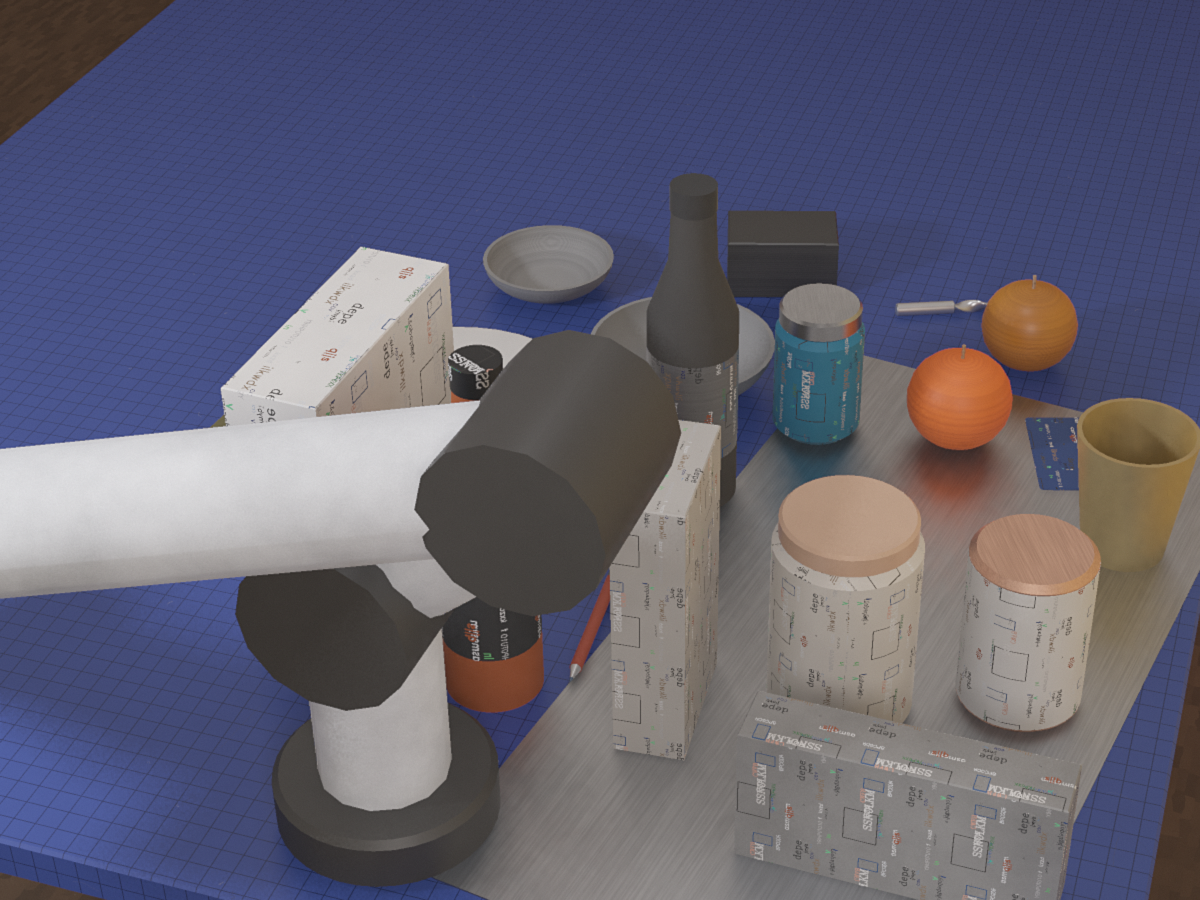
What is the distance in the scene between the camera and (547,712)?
51.00 inches

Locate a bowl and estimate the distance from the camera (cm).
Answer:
(548,263), 172.2 cm

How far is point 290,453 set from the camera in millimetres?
1035

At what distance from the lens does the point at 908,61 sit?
2.022 m

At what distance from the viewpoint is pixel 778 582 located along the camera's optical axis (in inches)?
48.24

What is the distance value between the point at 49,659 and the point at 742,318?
0.561 metres

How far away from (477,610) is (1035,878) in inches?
13.65

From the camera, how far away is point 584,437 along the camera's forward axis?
1.002 m

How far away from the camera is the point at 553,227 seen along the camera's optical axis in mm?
1725

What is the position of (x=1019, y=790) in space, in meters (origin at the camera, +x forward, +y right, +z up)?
(1.108, 0.214, -0.173)

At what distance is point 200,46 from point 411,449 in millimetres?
1158

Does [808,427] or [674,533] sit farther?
[808,427]

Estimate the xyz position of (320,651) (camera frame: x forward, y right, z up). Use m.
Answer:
(1.101, -0.141, -0.102)

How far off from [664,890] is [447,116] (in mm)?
953

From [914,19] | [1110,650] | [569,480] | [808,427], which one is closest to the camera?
[569,480]

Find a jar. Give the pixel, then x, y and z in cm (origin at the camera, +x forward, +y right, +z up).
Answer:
(818, 364), at (147.1, 14.8, 5.8)

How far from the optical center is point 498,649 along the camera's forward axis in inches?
50.02

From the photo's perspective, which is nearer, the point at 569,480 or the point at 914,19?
the point at 569,480

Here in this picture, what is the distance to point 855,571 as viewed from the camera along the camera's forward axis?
1191 millimetres
